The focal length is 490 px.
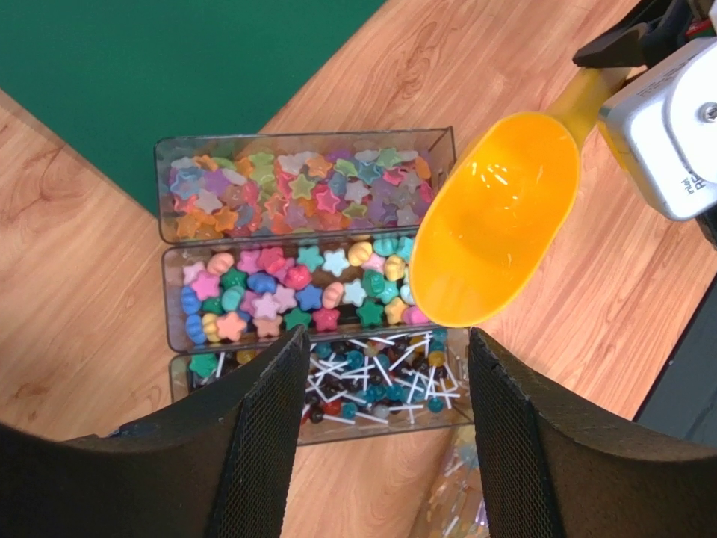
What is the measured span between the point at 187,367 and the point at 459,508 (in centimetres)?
26.2

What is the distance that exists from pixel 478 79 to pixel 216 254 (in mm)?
292

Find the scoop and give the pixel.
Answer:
[482, 219]

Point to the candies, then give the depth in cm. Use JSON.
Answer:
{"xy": [293, 188], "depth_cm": 41.3}

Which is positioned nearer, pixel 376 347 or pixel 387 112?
pixel 376 347

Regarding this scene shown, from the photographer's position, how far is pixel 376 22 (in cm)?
45.3

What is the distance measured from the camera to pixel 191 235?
1.321 ft

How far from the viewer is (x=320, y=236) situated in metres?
0.41

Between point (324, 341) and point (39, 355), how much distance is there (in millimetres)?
237

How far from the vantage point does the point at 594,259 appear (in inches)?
18.09

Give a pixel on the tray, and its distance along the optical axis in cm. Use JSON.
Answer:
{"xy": [161, 190], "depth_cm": 39.1}

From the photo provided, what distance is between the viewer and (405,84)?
0.45m

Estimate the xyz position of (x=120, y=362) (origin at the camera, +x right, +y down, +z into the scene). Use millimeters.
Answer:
(-198, 78, 415)

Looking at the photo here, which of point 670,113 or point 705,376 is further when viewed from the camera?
point 705,376

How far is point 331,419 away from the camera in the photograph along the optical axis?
41.2 centimetres

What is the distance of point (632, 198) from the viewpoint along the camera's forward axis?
0.47 m

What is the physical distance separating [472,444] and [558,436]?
38.9 cm

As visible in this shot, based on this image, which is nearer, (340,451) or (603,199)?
(340,451)

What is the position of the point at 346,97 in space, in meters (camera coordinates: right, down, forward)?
(-0.011, -0.157, 0.446)

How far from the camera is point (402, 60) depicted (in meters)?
0.45
